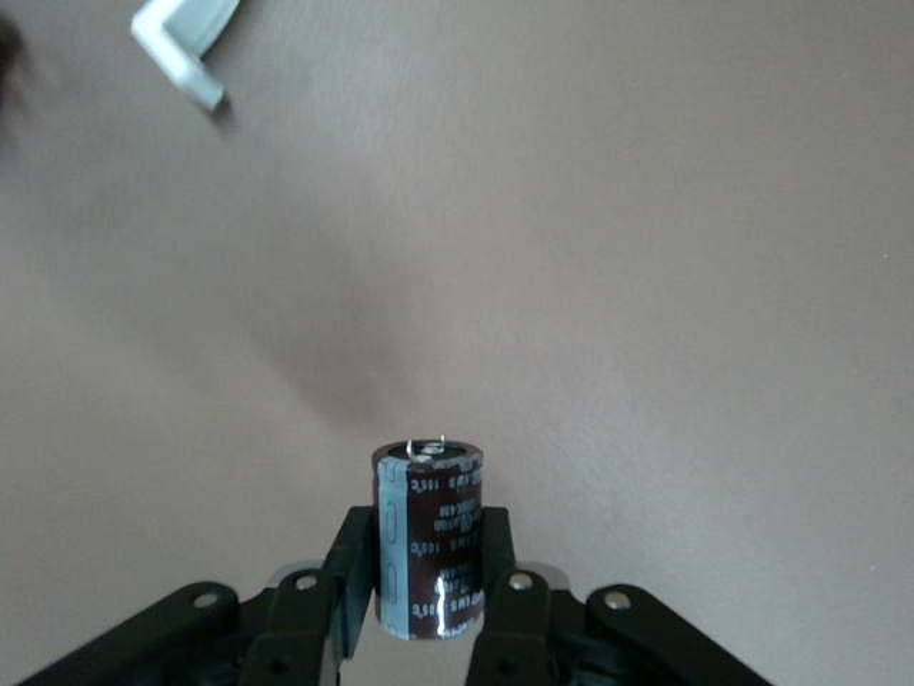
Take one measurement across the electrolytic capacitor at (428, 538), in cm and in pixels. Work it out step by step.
Physical size: about 2.6 cm
Endpoints: (378, 539), (480, 538)
Size in pixels = sqrt((480 - 378)^2 + (539 - 538)^2) = 102 px
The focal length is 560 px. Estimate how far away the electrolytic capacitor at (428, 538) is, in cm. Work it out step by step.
Distance = focal length * physical size / size in pixels = 560 * 2.6 / 102 = 14.3 cm
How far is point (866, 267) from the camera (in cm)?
23.5
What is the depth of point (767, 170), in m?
0.23
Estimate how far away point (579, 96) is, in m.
0.22
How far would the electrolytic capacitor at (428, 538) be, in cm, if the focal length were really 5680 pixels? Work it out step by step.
Distance = focal length * physical size / size in pixels = 5680 * 2.6 / 102 = 144.8 cm
